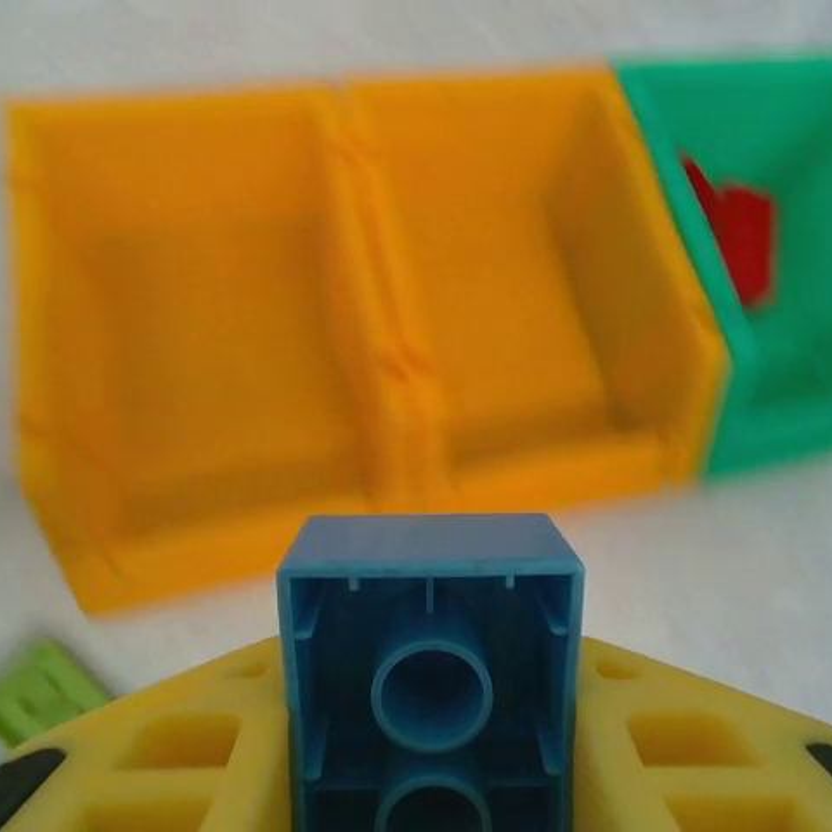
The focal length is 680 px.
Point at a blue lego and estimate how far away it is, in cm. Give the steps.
Location: (430, 624)
Edges: (286, 673), (574, 673)
Size in the image = 574 − 286 = 288 px
Real size ≈ 3.0 cm
Distance from the camera = focal length × real size ÷ size in the image = 680 × 3.0 ÷ 288 = 7.1 cm
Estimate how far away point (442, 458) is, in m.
0.240
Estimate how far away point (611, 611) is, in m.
0.296
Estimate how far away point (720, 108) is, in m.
0.320
